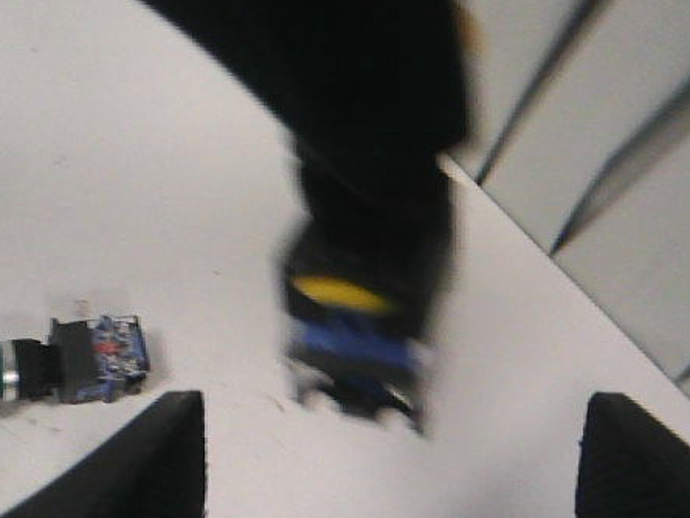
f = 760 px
### What's the depth to the point at <473, 400> (inches)?
Roughly 18.7 inches

### depth of the point at <600, 106>
In inches, please.
Roughly 18.0 inches

### Where along the depth axis is the point at <250, 269>, counting from the camera (inches)?
Roughly 18.6 inches

### From the camera, how far is the point at <357, 293> (inches)?
Roughly 5.7 inches

### the point at <343, 417> further from lens than the point at <300, 53>
(Y/N)
Y

### Tell me the distance from the viewpoint to the point at <101, 10>. In inches, please.
Roughly 21.7 inches

